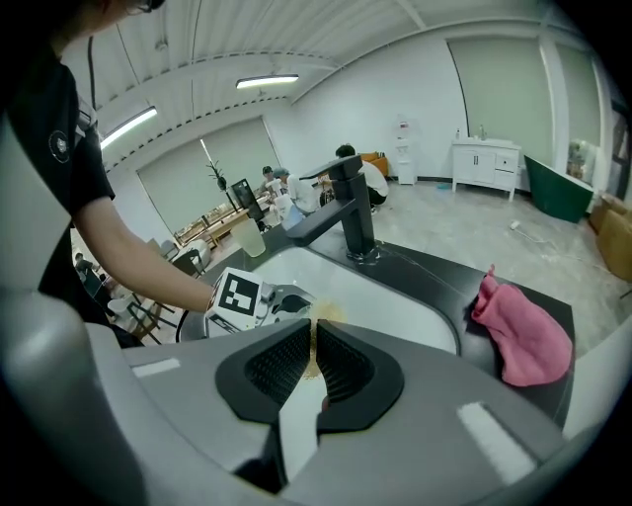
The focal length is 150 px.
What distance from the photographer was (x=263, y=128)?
11.285ft

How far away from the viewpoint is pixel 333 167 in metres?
0.19

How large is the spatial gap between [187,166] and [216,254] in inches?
91.00

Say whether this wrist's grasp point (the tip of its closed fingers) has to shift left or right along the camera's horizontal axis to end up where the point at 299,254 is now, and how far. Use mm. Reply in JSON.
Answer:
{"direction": "left", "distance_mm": 36}

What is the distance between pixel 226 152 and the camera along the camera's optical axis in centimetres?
313.4

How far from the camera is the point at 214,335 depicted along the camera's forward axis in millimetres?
242

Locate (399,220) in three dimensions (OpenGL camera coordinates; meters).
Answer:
(1.032, 0.306, -1.693)

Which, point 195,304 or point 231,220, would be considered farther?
point 231,220

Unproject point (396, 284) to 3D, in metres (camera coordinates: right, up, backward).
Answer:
(0.127, -0.060, -0.215)

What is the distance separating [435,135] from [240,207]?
4368 millimetres

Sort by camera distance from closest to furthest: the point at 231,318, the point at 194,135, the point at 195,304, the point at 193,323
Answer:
the point at 231,318 < the point at 195,304 < the point at 193,323 < the point at 194,135

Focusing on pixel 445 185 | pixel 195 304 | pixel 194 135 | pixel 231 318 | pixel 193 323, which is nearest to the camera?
pixel 231 318

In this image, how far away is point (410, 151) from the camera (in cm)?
214.0

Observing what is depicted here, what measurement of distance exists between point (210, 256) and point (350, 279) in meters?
3.40

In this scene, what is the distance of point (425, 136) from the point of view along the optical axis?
6.426 feet

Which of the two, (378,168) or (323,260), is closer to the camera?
(323,260)

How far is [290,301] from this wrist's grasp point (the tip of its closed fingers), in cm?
18.6

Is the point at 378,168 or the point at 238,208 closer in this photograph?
the point at 378,168

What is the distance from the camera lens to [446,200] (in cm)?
169.2

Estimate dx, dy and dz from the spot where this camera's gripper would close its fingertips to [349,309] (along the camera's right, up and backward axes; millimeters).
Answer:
(64, -58, -137)

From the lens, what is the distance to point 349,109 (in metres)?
2.61

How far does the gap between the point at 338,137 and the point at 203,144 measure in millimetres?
3361

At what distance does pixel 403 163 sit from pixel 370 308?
3.10 m

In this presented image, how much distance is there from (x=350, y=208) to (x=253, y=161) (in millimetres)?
4419

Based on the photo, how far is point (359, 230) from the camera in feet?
0.81

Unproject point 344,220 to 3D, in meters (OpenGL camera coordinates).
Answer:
(0.049, 0.043, -0.252)

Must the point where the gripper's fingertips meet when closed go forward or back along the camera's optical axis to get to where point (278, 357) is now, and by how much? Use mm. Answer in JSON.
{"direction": "back", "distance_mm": 30}
